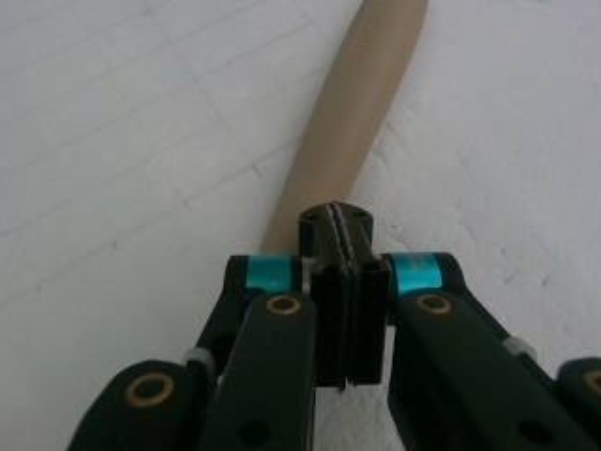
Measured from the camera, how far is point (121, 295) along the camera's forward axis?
4.44 inches

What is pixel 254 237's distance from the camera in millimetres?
115

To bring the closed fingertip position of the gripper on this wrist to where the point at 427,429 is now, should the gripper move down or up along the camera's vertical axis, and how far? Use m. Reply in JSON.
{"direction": "down", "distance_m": 0.024}

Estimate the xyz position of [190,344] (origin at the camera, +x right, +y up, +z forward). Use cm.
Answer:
(-2.9, -3.2, 10.8)

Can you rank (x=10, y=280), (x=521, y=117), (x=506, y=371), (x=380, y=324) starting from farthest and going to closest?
(x=521, y=117), (x=10, y=280), (x=380, y=324), (x=506, y=371)

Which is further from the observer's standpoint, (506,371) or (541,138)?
(541,138)

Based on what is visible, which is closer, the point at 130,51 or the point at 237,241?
the point at 237,241

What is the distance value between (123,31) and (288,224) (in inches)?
4.13

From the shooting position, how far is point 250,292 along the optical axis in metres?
0.081

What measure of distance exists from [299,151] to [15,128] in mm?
95

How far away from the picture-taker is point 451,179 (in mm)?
127

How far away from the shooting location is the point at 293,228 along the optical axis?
100mm

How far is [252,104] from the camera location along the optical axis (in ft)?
0.446

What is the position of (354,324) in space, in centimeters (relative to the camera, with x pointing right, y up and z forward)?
(1.0, -1.9, 7.7)

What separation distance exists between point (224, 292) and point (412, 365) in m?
0.038

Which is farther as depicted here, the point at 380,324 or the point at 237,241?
the point at 237,241

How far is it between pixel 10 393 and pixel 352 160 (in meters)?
0.111

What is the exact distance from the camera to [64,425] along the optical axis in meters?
0.101

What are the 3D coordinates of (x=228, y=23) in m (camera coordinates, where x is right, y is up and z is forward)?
(-0.027, 0.074, 0.149)

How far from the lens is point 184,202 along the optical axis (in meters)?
0.123

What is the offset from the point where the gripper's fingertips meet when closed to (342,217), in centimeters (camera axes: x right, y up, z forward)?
(0.4, 0.8, -2.0)

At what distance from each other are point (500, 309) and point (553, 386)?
0.190ft

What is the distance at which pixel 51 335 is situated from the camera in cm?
10.9

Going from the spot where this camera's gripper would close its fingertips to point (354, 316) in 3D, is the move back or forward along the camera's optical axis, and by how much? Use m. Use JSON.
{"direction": "back", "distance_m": 0.036}

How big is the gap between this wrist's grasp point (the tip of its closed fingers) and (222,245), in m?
0.029

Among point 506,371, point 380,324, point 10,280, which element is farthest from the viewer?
point 10,280

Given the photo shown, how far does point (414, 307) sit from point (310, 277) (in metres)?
0.019
